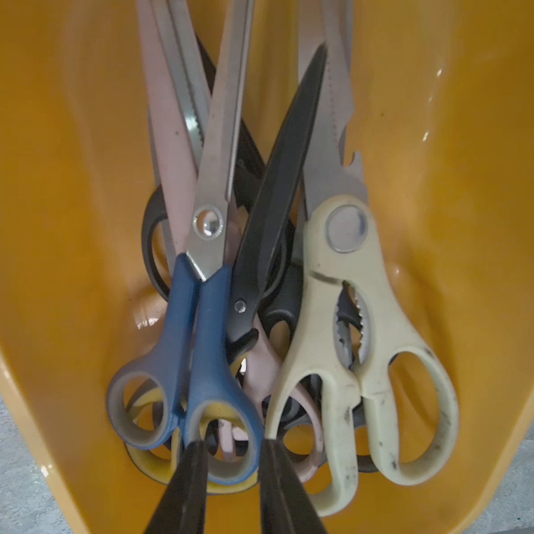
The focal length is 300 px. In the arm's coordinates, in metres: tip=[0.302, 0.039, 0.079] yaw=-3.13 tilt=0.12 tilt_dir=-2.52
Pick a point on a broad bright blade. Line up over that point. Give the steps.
Broad bright blade: at (330, 179)
Where the gripper would land: (234, 412)
Gap right in the picture ≈ 0.037 m
Gap up in the picture ≈ 0.073 m
Picture right, in the arm's axes = (cos(yaw), sin(yaw)) = (cos(-3.13), sin(-3.13)) = (-1.000, -0.012)
Picture up, in the arm's axes = (-sin(yaw), cos(yaw)) = (0.012, -1.000)
Move = gap right × picture right + gap up × picture up = 0.037 × (-1.000, -0.012) + 0.073 × (0.012, -1.000) = (-0.036, -0.073) m
Goal = tip + move = (0.302, 0.039) + (-0.036, -0.073) = (0.266, -0.034) m
Distance to move = √((-0.036)² + (-0.073)²) = 0.081 m
Lined up already (within 0.02 m)? 0.081 ≥ 0.02, so no
